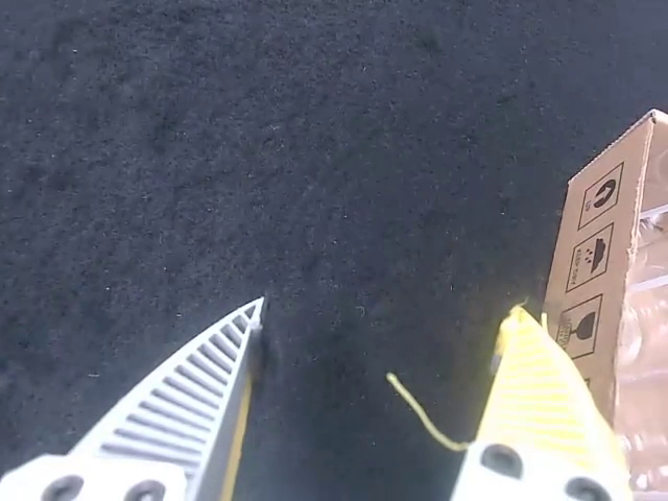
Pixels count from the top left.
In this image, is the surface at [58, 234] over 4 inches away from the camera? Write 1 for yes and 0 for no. 1
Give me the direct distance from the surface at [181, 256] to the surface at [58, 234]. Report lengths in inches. 1.7
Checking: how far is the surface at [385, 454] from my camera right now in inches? 6.3
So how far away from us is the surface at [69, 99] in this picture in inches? 7.5
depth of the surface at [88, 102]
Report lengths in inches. 7.5
